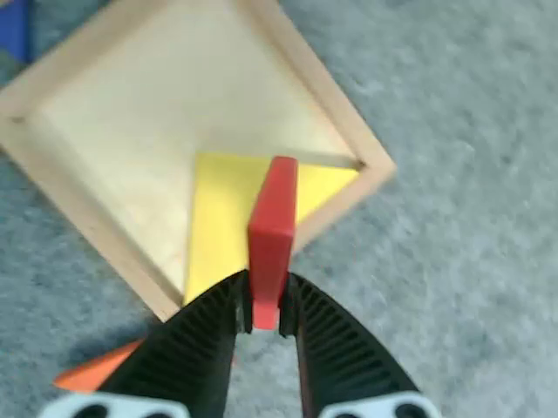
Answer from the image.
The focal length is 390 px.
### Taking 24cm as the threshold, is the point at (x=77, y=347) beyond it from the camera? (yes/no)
No.

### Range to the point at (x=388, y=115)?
17.9cm.

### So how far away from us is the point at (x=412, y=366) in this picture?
19.3cm.

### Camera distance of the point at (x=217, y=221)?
16.3cm.

